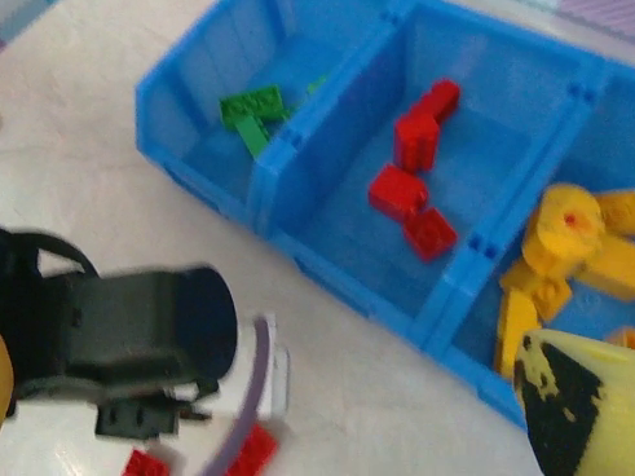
Query: If a bug swapped left and right in a detector, which object would it wrongly call the left one, the yellow lego at column 622, row 272 or the red lego at column 430, row 233?
Result: the yellow lego
Query: To slide the red lego at column 430, row 233 until it touches the yellow lego at column 622, row 272, which way, left or right, must the red lego at column 430, row 233 be pushed as seen in the image?
Result: right
